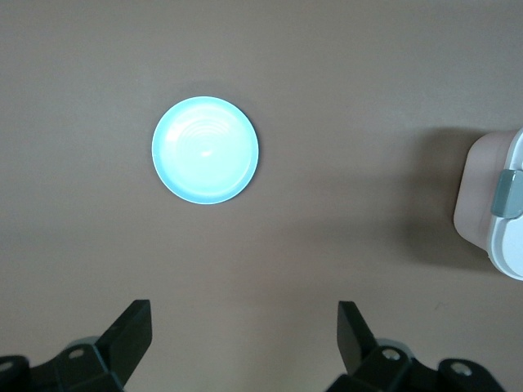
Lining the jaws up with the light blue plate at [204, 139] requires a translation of 10 cm to the left and 13 cm up.
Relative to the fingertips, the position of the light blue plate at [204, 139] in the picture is higher.
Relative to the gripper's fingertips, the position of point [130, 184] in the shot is higher.
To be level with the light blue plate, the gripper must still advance 41 cm.
